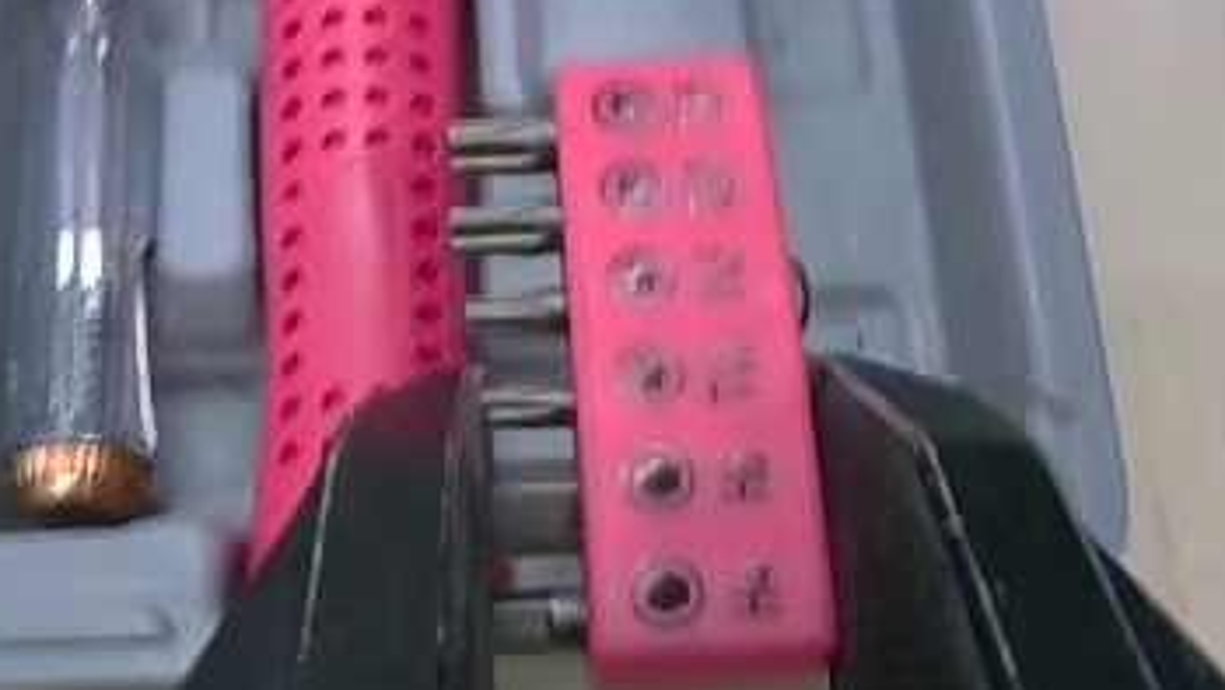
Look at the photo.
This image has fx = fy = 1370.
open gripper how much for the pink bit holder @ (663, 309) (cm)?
1.6
